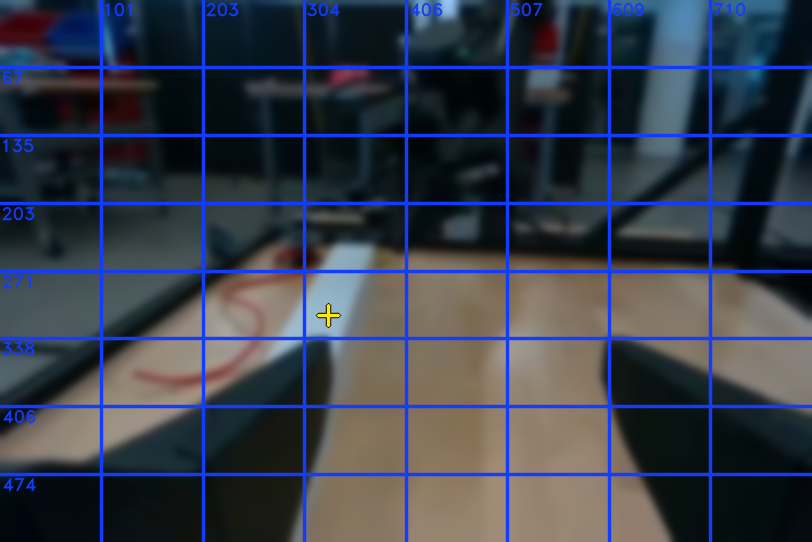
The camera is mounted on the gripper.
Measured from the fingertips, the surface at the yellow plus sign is 33.5 centimetres away.
